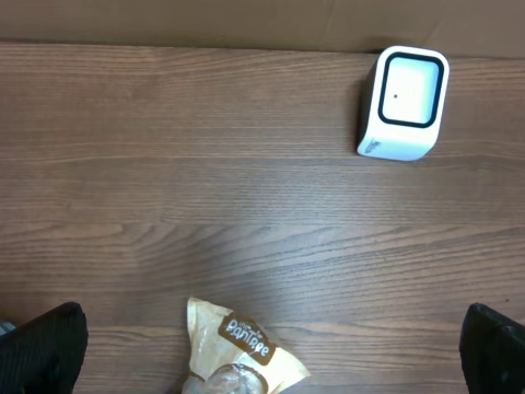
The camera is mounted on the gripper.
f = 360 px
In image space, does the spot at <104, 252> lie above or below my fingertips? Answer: above
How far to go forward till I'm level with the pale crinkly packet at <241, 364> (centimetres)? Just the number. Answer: 19.2
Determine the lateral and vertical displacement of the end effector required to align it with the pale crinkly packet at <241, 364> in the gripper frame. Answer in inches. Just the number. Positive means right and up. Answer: -1.2, -10.1
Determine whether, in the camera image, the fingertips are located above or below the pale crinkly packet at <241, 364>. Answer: above
